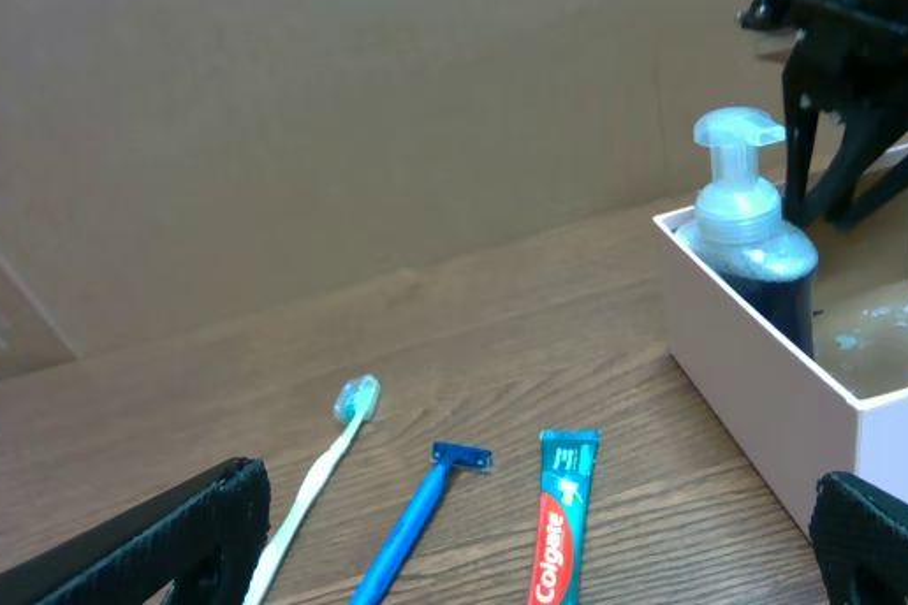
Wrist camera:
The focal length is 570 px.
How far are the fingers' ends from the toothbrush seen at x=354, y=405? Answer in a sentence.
The separation between the fingertips and the toothbrush seen at x=354, y=405 measures 34.4 centimeters.
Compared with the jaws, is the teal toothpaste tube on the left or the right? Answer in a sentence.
To line up with the teal toothpaste tube, the gripper must shift right.
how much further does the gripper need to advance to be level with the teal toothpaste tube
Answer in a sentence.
Only counting the approach direction, the teal toothpaste tube is forward of the fingertip plane by 18.7 centimeters.
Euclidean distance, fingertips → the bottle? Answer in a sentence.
The distance from the fingertips to the bottle is 22.2 centimeters.
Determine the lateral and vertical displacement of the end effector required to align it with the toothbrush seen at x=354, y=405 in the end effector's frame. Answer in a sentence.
It's 13.3 centimeters to the left and 18.2 centimeters down in the gripper's frame.
